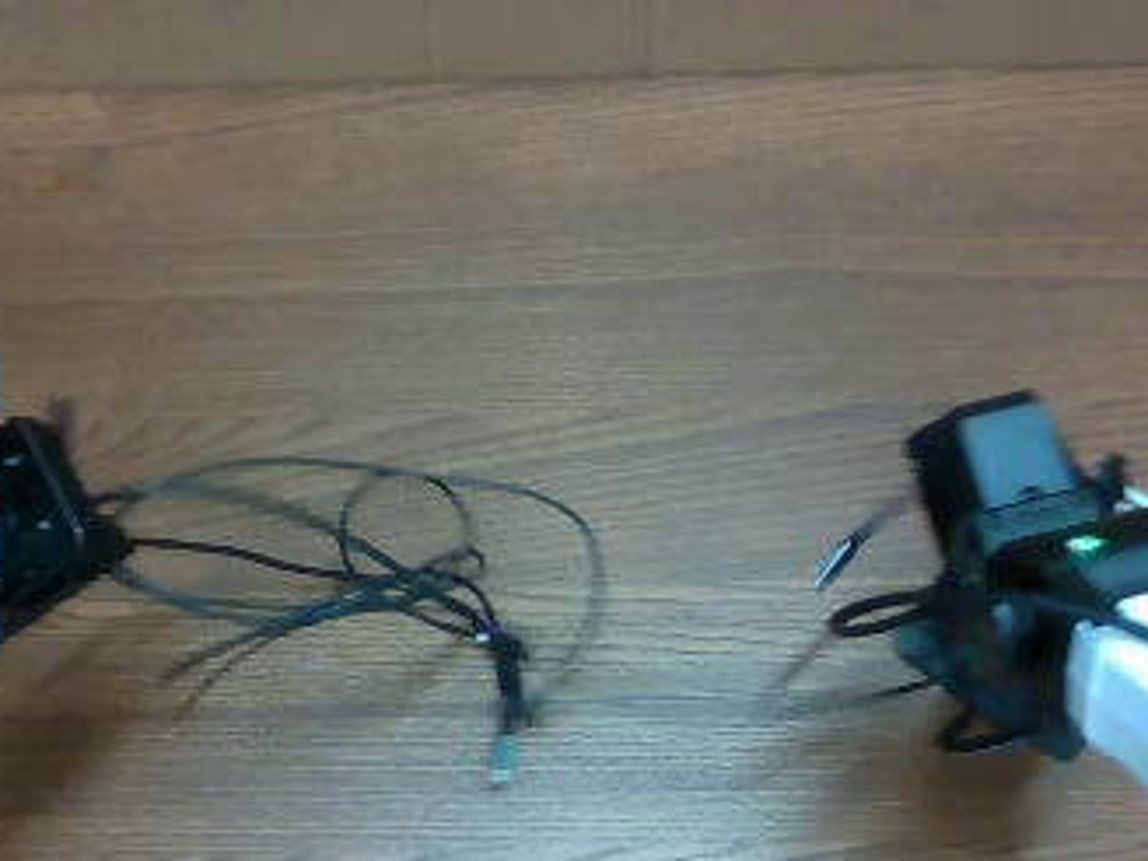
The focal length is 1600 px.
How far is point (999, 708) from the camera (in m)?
0.766
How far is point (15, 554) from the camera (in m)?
0.673
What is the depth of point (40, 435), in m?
0.679
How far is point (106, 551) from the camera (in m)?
0.747
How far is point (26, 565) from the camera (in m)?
0.677
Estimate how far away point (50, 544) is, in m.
0.671
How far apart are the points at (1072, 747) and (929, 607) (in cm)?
9.4
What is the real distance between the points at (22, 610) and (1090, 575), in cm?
43.8
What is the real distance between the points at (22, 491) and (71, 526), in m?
0.030
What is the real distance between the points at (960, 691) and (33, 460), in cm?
44.1
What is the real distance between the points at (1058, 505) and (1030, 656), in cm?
8.4
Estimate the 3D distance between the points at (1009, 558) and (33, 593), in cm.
40.7
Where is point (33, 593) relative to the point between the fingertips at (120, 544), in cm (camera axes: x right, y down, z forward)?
-1.8, 2.6, -8.1
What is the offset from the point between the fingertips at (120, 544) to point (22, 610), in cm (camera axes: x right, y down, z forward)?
-2.3, 3.3, -8.3
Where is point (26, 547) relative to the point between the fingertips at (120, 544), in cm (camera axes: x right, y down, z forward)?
-1.6, 0.7, -10.1
